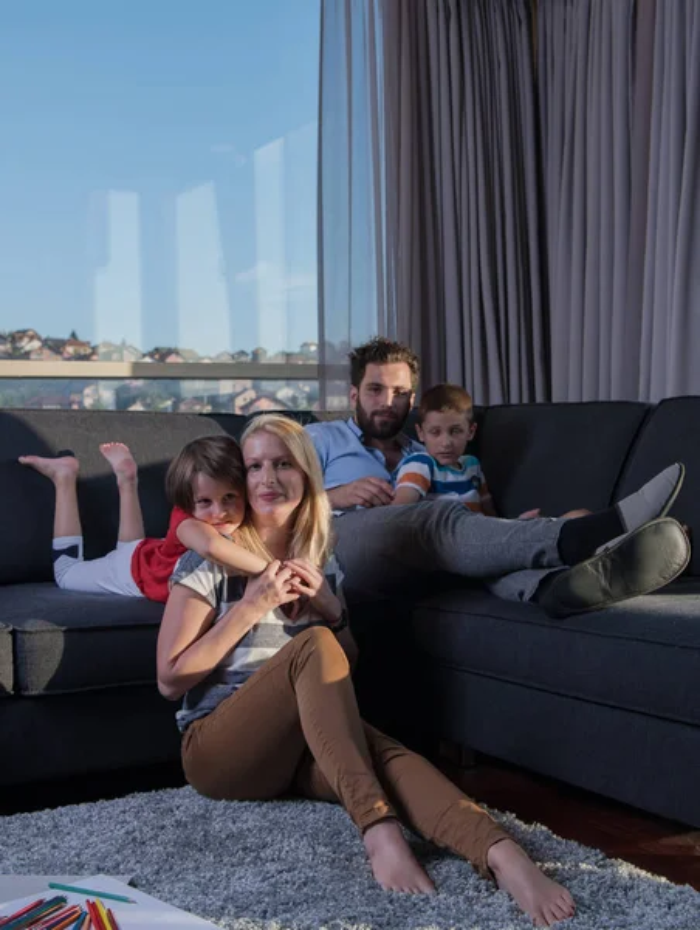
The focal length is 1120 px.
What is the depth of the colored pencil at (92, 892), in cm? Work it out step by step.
Edge pixels: (48, 884), (136, 902)
Physical span across the line of sight ≈ 11.8 cm
Span in pixels = √((136 - 48)² + (902 - 884)²) = 90 px
Depth = focal length · physical span / span in pixels = 1120 · 11.8 / 90 = 146.8 cm
